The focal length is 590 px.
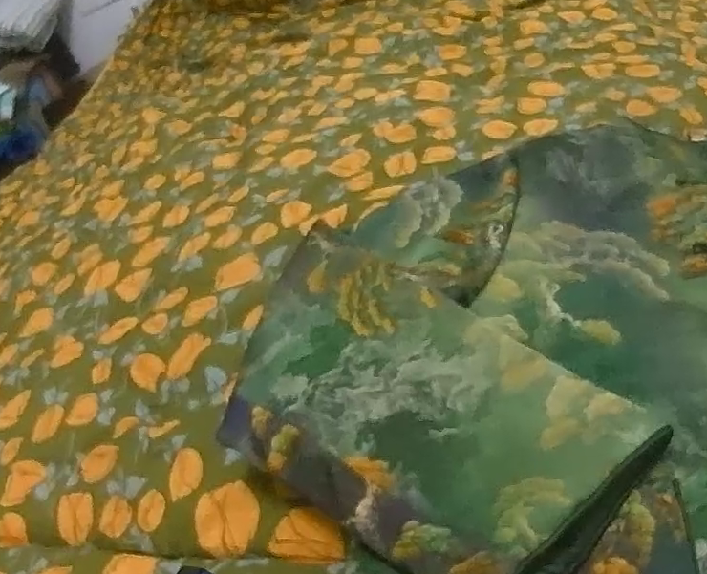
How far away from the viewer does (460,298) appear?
15.97 inches

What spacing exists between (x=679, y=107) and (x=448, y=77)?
1.079 feet

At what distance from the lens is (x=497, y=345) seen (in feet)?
1.165

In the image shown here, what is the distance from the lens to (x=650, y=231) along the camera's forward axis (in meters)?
0.432

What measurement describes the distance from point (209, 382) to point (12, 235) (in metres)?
0.668

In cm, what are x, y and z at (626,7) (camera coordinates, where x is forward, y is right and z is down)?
(91.7, 45.9, -54.0)

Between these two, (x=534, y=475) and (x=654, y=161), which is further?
(x=654, y=161)

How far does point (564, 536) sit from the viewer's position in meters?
0.246

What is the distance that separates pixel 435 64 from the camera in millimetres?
862

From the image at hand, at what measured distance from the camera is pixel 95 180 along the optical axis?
35.97 inches

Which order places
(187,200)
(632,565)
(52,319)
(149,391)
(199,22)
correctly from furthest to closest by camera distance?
(199,22) → (187,200) → (52,319) → (149,391) → (632,565)

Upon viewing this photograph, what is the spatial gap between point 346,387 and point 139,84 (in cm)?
133.2

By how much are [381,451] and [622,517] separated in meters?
0.135

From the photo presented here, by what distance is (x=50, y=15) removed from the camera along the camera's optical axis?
5.882ft

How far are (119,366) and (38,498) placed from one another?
5.43 inches

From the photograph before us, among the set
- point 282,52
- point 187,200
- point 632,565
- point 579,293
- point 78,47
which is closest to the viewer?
point 632,565

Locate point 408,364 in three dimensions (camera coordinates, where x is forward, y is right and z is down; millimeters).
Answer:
(361, 34, 48)

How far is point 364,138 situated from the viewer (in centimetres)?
70.2

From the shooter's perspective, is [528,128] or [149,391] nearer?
[149,391]

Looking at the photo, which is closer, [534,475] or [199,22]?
[534,475]

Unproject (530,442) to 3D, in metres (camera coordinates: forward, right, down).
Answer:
(0.293, 0.093, 0.081)

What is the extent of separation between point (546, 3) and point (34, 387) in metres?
1.042

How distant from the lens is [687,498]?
0.842ft
